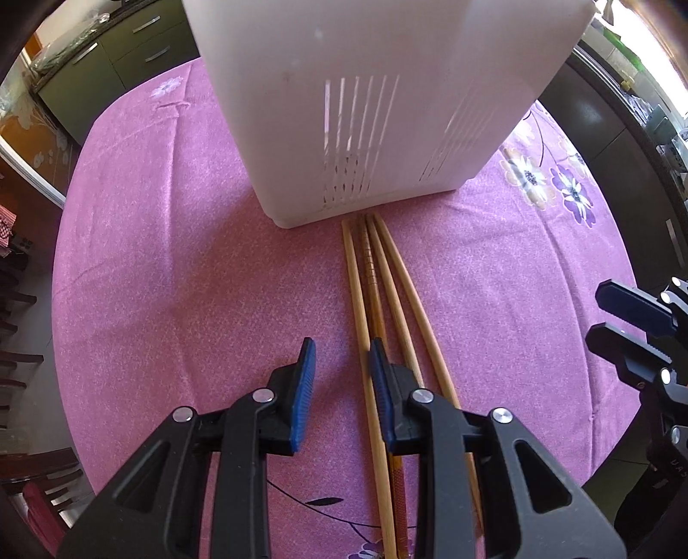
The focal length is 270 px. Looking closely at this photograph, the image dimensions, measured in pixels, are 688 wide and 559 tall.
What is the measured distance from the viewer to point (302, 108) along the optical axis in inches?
2.61

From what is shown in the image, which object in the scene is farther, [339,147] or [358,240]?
[358,240]

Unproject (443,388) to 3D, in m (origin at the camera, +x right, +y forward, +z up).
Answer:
(0.055, 0.128, -0.058)

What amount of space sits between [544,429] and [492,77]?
0.209 m

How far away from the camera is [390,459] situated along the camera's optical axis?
0.118 metres

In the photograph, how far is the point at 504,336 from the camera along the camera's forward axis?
0.140 meters

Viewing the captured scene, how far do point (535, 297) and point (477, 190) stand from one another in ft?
0.287

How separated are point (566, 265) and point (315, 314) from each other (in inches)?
7.79

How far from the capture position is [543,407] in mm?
128

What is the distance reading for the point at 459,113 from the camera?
3.27 inches

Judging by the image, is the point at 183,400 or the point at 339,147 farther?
the point at 183,400

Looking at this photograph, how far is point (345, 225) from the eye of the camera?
15.0 cm

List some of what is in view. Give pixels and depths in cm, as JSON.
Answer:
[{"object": "white holder", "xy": [379, 99], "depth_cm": 7.0}, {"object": "table", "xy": [172, 280], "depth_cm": 13.8}]

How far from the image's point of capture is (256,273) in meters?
0.141

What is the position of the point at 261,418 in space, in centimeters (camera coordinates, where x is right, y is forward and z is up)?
(-2.5, 7.2, -4.2)

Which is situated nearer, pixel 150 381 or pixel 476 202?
pixel 150 381

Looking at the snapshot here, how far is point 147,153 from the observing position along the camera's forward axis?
0.533ft

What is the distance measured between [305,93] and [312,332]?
4.30 inches
